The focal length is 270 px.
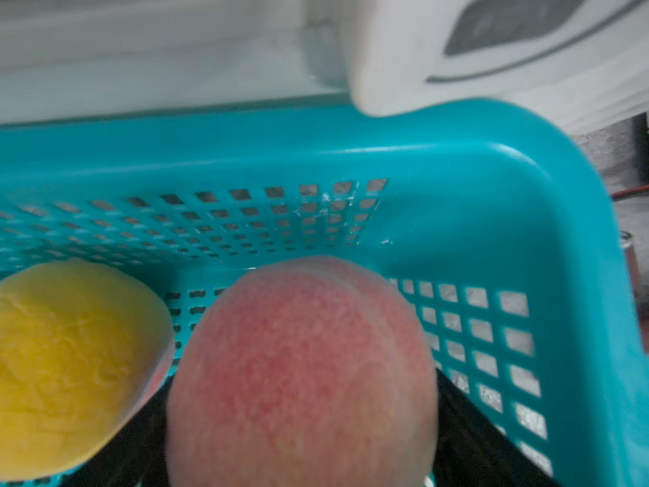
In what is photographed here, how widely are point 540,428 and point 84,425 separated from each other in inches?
5.77

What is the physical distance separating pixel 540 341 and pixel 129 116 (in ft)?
0.403

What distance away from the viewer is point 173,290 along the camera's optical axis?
0.519 feet

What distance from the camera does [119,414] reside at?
0.101 m

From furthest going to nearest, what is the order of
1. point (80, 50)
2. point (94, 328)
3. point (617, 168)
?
point (617, 168) > point (94, 328) > point (80, 50)

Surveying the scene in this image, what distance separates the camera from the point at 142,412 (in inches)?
2.89

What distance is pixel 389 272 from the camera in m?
0.154

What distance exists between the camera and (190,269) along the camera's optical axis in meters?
0.158

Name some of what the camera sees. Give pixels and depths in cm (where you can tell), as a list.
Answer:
- yellow peach (41, 370): 8.5 cm
- pink peach (302, 358)

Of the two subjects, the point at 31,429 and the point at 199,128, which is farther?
the point at 31,429

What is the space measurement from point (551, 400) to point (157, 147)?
0.389ft

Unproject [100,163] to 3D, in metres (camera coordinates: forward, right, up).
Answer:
(0.062, -0.054, 0.018)

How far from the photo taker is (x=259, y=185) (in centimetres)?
7.7

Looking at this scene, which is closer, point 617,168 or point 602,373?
point 602,373

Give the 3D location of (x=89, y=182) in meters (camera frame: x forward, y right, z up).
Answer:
(0.066, -0.060, 0.015)

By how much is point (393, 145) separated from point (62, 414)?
12.9cm

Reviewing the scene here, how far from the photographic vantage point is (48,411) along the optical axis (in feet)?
0.280

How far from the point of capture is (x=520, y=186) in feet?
0.237
